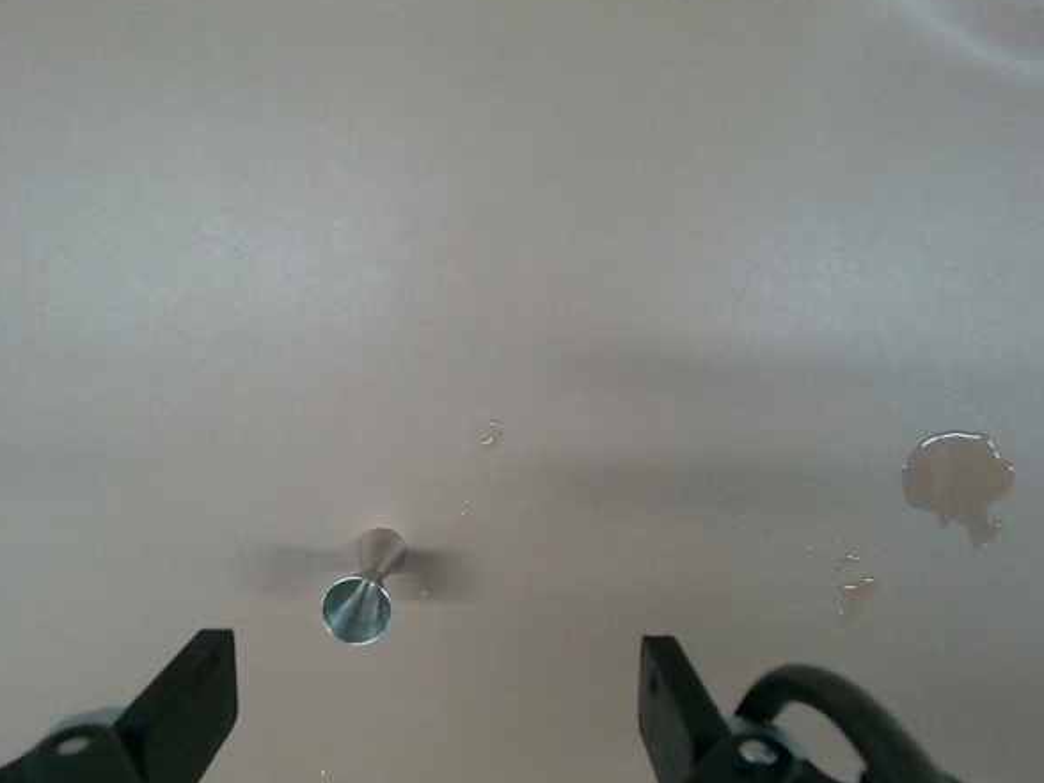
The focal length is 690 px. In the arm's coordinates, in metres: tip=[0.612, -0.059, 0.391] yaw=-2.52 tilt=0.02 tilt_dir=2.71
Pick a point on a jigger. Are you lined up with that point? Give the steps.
Jigger: pixel (359, 595)
Where the gripper would land: (464, 433)
Error right in the picture ≈ -0.074 m
Error up in the picture ≈ -0.100 m
Picture right, in the arm's axes = (cos(yaw), sin(yaw)) = (cos(-2.52), sin(-2.52)) = (-0.813, -0.582)
Picture up, in the arm's axes = (-sin(yaw), cos(yaw)) = (0.582, -0.813)
Move = error right * picture right + error up * picture up = -0.074 * (-0.813, -0.582) + (-0.100) * (0.582, -0.813) = (0.002, 0.124) m
Target = tip + move = (0.612, -0.059) + (0.002, 0.124) = (0.614, 0.065) m
Distance to move = sqrt(0.002^2 + 0.124^2) = 0.124 m
Lined up (within 0.02 m)? 0.124 >= 0.02, so no
